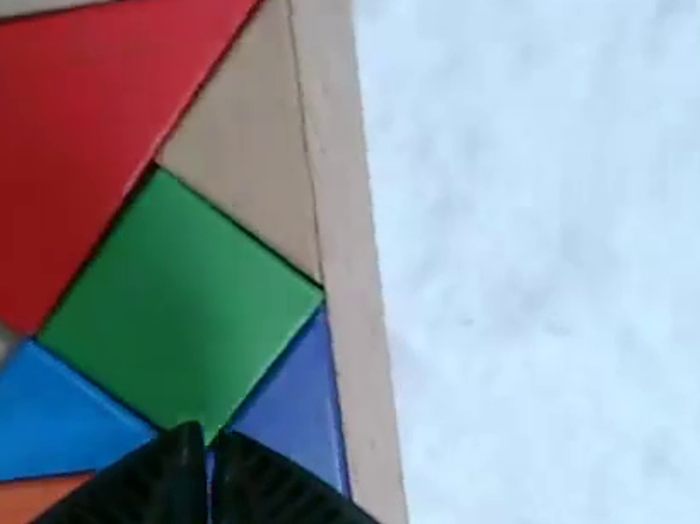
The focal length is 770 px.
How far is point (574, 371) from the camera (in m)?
0.14
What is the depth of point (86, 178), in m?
0.12
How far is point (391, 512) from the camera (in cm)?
13.6
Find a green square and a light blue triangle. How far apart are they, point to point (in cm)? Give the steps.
Green square: pixel (181, 313), depth ≈ 12.6 cm
Light blue triangle: pixel (40, 420), depth ≈ 12.9 cm
Difference across the image ≈ 3.0 cm
Depth difference = 12.9 - 12.6 = 0.3 cm
Straight-line distance = sqrt(difference across the image^2 + depth difference^2) = sqrt(3.0^2 + 0.3^2) = 3.0 cm
